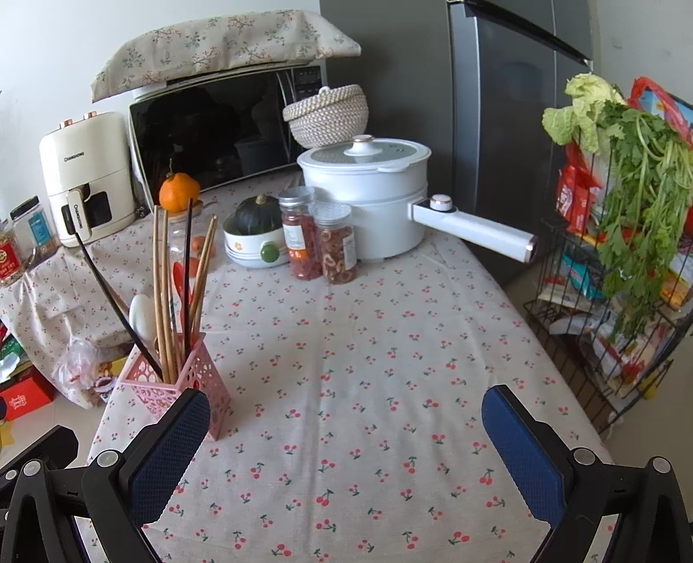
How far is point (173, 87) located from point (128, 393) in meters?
0.57

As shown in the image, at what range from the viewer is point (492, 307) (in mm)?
443

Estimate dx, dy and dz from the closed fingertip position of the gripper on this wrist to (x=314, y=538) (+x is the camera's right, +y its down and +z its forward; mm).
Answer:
(-30, 176, 85)

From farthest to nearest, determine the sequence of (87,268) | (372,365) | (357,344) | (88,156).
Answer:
1. (87,268)
2. (88,156)
3. (357,344)
4. (372,365)

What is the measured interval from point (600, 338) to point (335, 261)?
452mm

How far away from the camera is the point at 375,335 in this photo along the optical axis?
1.390 feet

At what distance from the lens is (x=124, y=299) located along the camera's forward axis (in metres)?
0.64

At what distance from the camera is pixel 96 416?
0.63 m

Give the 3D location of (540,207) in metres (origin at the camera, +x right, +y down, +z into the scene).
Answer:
(0.632, -0.276, 0.894)

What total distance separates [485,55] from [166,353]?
74.5 centimetres

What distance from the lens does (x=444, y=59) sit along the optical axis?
54.4 centimetres

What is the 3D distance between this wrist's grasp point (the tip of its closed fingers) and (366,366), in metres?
0.26

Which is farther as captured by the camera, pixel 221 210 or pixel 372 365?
pixel 221 210

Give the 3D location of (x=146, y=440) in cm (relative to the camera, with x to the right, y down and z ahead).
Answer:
(-5.8, 4.2, 7.1)

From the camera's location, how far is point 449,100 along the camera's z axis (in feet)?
1.94

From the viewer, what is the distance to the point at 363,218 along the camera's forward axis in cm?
49.9

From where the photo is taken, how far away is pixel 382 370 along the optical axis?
37.4cm

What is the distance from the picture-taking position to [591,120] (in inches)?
10.62

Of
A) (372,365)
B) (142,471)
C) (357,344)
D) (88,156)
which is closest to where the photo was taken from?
(142,471)

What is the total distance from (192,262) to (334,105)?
0.40 metres

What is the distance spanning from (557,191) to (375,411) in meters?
0.46

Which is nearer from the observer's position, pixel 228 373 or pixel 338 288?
pixel 228 373

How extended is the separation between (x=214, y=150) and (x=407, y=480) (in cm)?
69.5

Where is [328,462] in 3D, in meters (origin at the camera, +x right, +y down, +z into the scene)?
(-0.019, 0.166, 0.280)

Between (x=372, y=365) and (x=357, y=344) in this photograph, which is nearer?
(x=372, y=365)

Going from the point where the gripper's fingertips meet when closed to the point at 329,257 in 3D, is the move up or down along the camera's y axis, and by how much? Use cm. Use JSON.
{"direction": "up", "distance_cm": 8.9}

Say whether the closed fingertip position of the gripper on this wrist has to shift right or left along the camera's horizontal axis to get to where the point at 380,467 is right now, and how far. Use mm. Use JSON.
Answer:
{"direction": "right", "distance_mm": 30}
